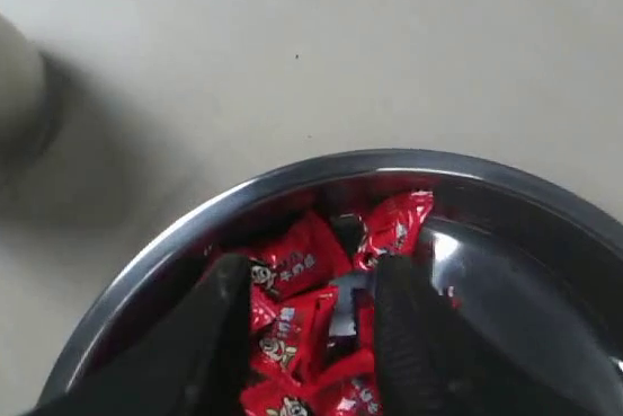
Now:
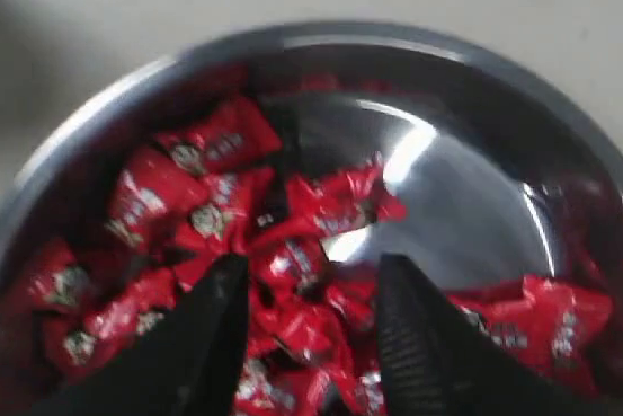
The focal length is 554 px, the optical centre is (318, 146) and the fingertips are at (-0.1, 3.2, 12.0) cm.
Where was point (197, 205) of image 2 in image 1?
[267, 328]
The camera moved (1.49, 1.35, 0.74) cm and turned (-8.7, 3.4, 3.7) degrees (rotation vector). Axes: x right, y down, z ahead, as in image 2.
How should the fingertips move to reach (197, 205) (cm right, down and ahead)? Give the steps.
Match in image 1: (267, 328)
Lens distortion: small
Without the rotation = (267, 328) rotated by (8.7, -3.4, -3.7) degrees = (245, 243)
Parallax in x = 245 − 197 = 48 px
Pixels from centre = 245 − 318 = -73 px
Depth = (focal length × move right − pixels from centre × move ahead) / parallax = (554 × 1.49 − (-73) × 0.74) / 48 = (825.46 − (-54.02)) / 48 = 879.48 / 48 = 18.3 cm
Right of the camera = (x − centre x) × depth / focal length = (197 − 318) × 18.3 / 554 = -4.0 cm
Down from the camera = (y − centre y) × depth / focal length = (205 − 146) × 18.3 / 554 = 1.9 cm
Offset = (right, down, depth) − fingertips = (-4.0, 1.9, 18.3) − (-0.1, 3.2, 12.0) = (-3.9, -1.3, 6.3) cm
Would the fingertips close on that exact spot? no
